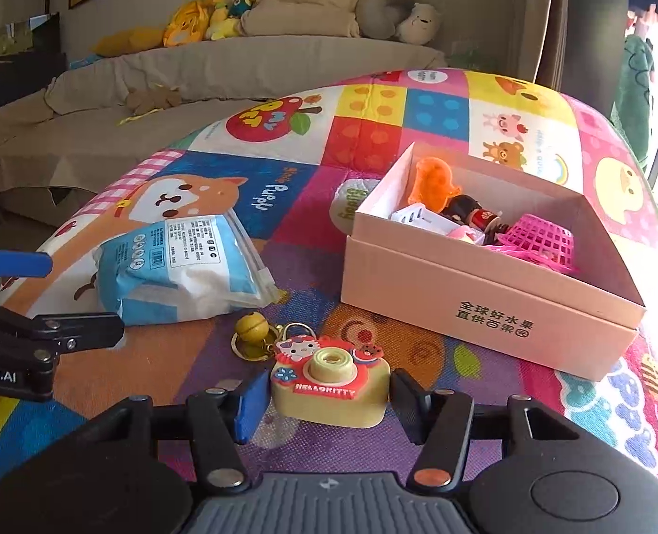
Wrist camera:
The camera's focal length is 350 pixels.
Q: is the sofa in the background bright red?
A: no, the sofa is beige.
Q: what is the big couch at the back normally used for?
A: sitting or lounging on
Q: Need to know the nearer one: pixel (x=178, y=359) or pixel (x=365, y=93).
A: pixel (x=178, y=359)
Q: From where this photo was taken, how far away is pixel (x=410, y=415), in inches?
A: 3.9
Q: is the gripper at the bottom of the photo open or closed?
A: its jaws look partly closed, with the little toy camera held between the tips.
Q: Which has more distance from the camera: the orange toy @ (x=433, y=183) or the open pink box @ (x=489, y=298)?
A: orange toy
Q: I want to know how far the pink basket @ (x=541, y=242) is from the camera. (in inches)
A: 9.5
